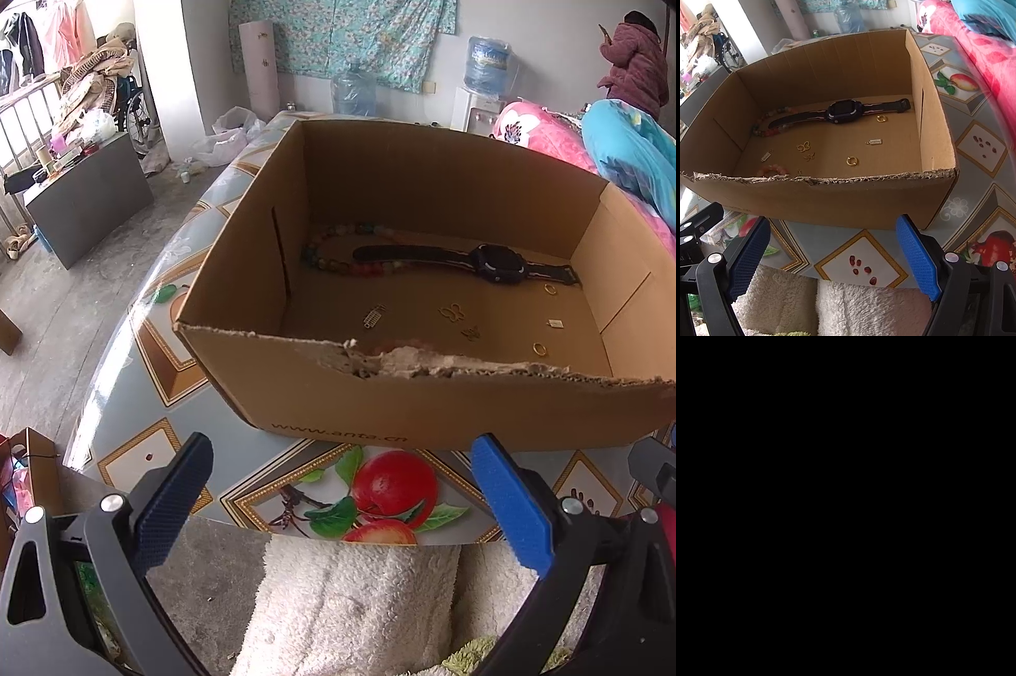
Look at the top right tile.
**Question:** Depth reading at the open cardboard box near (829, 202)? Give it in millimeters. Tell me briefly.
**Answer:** 130mm.

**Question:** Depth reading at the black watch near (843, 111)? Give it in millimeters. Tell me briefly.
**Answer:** 273mm.

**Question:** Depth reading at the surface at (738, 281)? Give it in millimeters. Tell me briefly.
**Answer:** 60mm.

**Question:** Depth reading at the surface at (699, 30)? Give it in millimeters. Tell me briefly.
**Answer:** 1165mm.

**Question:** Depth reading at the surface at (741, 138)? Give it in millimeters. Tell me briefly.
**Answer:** 303mm.

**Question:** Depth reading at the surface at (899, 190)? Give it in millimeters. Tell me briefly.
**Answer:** 101mm.

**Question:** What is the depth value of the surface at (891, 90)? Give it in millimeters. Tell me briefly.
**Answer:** Around 283mm.

